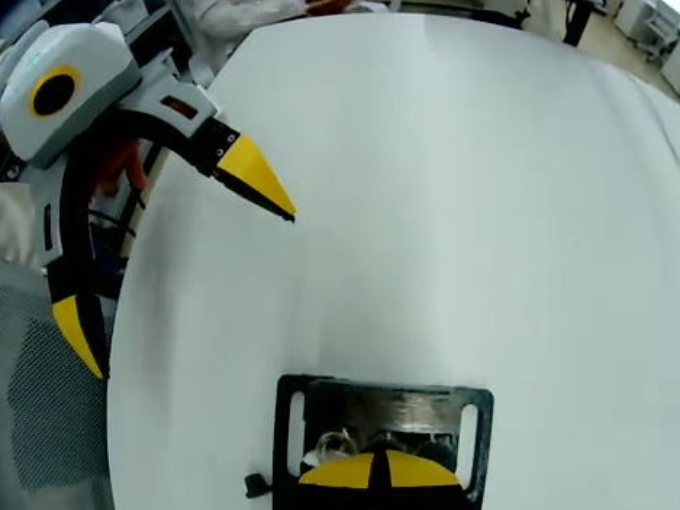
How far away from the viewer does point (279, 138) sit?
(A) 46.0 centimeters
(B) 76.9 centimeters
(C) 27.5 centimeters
(C) 27.5 centimeters
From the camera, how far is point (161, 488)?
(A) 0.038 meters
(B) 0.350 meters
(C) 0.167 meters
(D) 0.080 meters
(C) 0.167 meters
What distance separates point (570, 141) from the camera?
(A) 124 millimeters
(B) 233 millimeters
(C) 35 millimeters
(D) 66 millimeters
(B) 233 millimeters
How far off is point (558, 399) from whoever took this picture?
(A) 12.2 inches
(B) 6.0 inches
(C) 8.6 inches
(B) 6.0 inches
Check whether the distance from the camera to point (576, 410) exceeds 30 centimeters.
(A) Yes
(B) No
(B) No
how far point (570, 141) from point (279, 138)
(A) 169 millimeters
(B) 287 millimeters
(B) 287 millimeters
